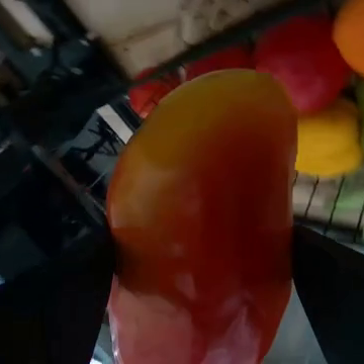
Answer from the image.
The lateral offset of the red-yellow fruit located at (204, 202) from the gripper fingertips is 0.3 centimeters left.
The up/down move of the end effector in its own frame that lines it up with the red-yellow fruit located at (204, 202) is 2.2 centimeters up.
